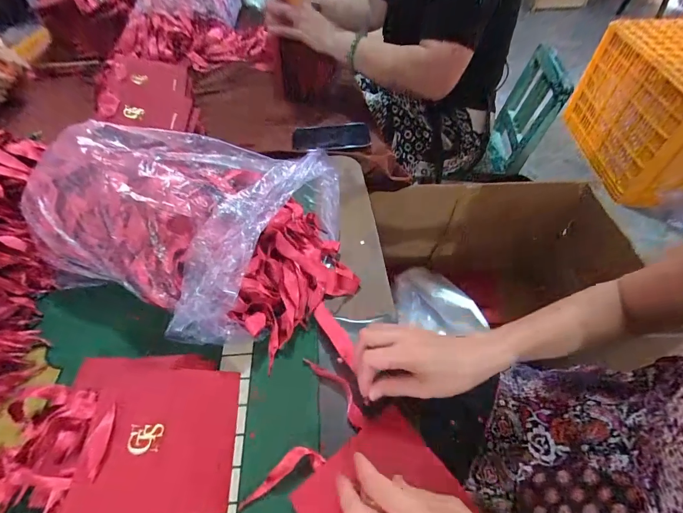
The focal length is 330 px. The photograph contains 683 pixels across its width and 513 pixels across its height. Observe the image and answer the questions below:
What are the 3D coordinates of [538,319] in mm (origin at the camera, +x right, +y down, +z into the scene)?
(218, 70, 368)

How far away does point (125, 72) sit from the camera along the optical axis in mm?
708

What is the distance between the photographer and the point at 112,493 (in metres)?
0.307

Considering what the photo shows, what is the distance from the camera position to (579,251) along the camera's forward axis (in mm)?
782

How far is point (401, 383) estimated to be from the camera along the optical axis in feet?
1.114

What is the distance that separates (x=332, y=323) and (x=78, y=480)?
28.4cm

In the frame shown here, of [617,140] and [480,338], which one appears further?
[617,140]

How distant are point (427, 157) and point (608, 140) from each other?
0.822 m

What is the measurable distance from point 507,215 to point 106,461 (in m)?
0.815

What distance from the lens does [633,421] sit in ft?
1.083

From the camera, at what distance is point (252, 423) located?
0.382 metres

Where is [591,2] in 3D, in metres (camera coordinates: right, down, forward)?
(1.491, -1.512, 1.979)

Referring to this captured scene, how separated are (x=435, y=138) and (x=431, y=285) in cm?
36.8

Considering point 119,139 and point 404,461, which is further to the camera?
point 119,139

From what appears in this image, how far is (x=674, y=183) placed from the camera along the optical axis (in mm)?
1110

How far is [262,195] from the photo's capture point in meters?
0.409

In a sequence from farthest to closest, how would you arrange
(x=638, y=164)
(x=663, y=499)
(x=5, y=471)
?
(x=638, y=164) > (x=5, y=471) > (x=663, y=499)

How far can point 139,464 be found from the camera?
1.072 feet

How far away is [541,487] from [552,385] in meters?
0.130

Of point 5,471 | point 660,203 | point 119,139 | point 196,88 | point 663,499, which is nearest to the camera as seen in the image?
point 663,499

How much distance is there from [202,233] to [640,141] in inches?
54.36

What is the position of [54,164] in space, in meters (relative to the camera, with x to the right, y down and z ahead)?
(-0.377, -0.121, 0.435)
